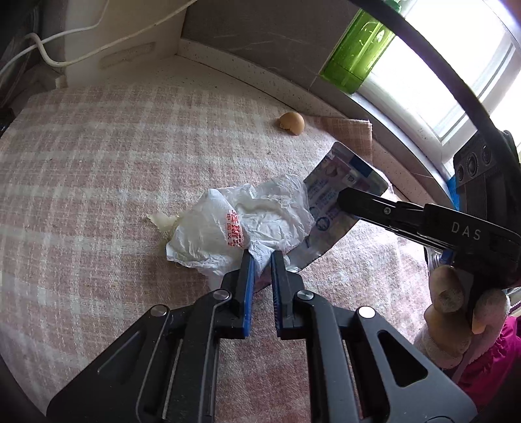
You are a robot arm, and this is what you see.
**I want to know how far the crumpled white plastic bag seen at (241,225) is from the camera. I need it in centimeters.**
It's 12.5 cm away.

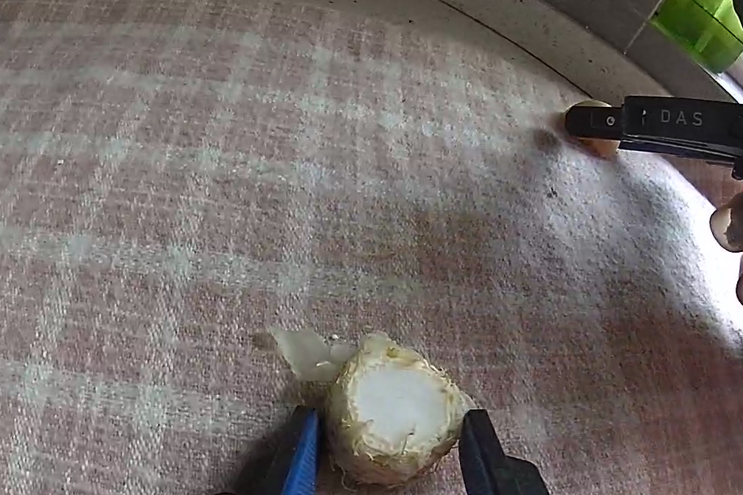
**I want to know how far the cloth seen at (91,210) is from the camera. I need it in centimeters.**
It's 13.3 cm away.

